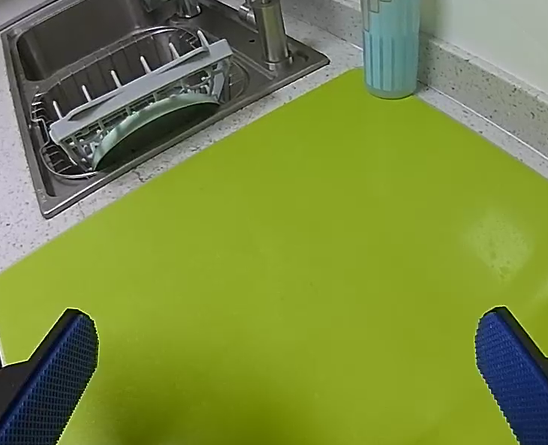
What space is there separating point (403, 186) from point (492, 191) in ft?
0.278

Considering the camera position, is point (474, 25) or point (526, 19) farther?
point (474, 25)

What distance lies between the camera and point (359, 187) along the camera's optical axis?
42.1cm

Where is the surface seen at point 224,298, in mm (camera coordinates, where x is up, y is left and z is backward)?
(-61, 40, -370)

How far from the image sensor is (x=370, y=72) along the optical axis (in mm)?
483

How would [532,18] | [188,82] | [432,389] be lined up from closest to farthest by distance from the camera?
1. [432,389]
2. [532,18]
3. [188,82]

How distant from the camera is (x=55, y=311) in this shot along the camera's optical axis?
1.266ft

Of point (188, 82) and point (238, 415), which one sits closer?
point (238, 415)

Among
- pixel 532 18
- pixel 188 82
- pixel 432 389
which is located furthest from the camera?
pixel 188 82

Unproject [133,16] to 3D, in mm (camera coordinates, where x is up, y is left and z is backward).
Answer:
(505, 352, -1029)

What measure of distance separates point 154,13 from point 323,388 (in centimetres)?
97.0

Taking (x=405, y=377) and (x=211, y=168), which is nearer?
(x=405, y=377)

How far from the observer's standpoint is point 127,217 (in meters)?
0.446

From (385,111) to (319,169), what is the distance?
11.2 cm

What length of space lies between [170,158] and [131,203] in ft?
0.232

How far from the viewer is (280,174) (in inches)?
17.67

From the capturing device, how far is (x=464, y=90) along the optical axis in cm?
45.5

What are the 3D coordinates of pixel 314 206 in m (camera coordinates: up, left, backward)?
(0.014, -0.036, -0.415)

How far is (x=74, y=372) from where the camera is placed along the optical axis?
99 millimetres

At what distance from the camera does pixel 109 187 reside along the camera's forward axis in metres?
0.482

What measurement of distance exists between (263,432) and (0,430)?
0.831ft

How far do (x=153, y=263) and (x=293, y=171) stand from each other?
0.160 metres

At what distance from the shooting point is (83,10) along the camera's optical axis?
969mm
